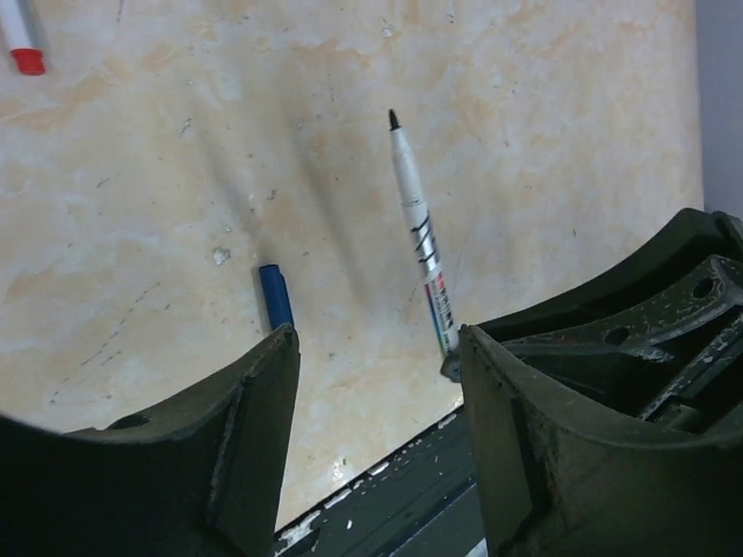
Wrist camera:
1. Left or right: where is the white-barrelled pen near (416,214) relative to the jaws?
right
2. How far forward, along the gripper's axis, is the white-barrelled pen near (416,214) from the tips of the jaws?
5.3 centimetres
